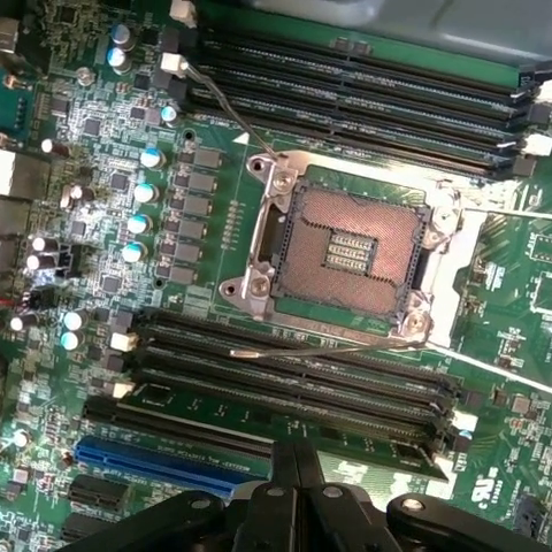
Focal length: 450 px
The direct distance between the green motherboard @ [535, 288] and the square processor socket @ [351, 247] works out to 83 mm.
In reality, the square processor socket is 58 mm wide.
